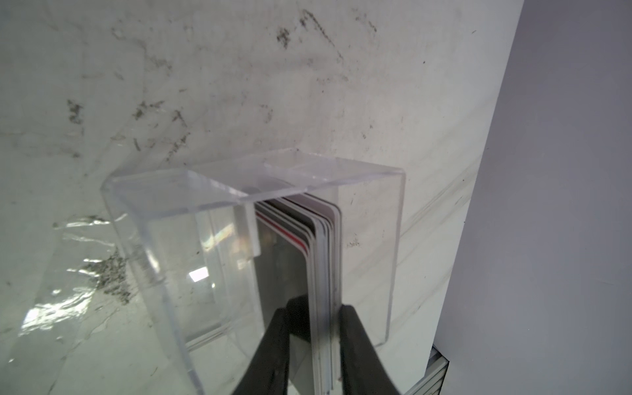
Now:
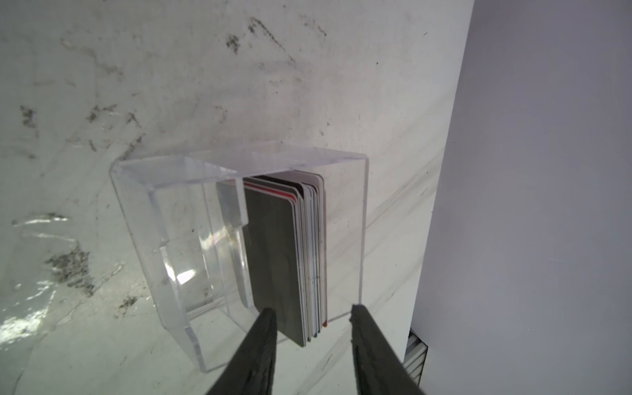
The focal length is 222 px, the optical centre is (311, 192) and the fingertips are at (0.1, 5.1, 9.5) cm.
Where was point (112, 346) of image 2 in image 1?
[144, 356]
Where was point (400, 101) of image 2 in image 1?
[443, 104]
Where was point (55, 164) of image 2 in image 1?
[99, 163]
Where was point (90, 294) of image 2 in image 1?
[126, 302]
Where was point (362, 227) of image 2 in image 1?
[396, 237]
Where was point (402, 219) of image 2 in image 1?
[435, 228]
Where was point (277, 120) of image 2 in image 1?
[322, 122]
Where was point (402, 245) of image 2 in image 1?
[433, 256]
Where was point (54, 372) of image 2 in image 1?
[86, 382]
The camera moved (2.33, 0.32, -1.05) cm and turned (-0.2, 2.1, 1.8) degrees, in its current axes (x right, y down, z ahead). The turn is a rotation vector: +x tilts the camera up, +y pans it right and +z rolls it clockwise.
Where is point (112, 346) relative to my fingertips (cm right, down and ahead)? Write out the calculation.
Same point in image 1: (144, 356)
Lens distortion: small
Without the rotation = (144, 356) rotated by (0.2, -2.1, -1.8) degrees = (137, 365)
Parallax in x = 137 - 112 = 25 px
Pixels from centre = 137 - 311 = -174 px
Depth = (focal length · move right - pixels from centre · move ahead) / parallax = (222 · 2.33 - (-174) · (-1.05)) / 25 = (517.26 - 182.7) / 25 = 334.56 / 25 = 13.4 cm
Right of the camera ≈ -12.1 cm
Down from the camera ≈ 8.7 cm
Offset = (right, down, depth) - fingertips = (-12.1, 8.7, 13.4) - (0.1, 5.1, 9.5) = (-12.2, 3.6, 3.9) cm
Between the fingers? no
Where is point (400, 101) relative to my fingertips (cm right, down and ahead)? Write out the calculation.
Same point in image 1: (443, 104)
Lens distortion: small
Without the rotation = (443, 104) rotated by (0.2, -2.1, -1.8) degrees = (430, 101)
Parallax in x = 430 - 400 = 30 px
Pixels from centre = 430 - 311 = 119 px
Depth = (focal length · move right - pixels from centre · move ahead) / parallax = (222 · 2.33 - 119 · (-1.05)) / 30 = (517.26 - (-124.95)) / 30 = 642.21 / 30 = 21.4 cm
Right of the camera ≈ 8.6 cm
Down from the camera ≈ -8.2 cm
Offset = (right, down, depth) - fingertips = (8.6, -8.2, 21.4) - (0.1, 5.1, 9.5) = (8.5, -13.3, 11.9) cm
Between the fingers? no
